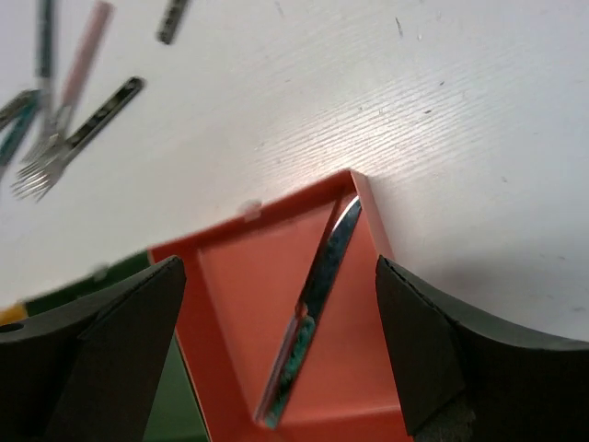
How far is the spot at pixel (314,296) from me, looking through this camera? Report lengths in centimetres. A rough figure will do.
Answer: 31 centimetres
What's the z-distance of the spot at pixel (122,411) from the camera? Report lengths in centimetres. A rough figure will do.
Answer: 10 centimetres
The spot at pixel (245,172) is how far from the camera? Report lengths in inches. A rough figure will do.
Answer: 13 inches
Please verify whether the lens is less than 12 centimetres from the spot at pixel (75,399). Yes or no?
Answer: Yes
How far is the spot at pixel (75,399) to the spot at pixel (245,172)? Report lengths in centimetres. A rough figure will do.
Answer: 27 centimetres
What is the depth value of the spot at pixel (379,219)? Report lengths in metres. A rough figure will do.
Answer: 0.28 metres
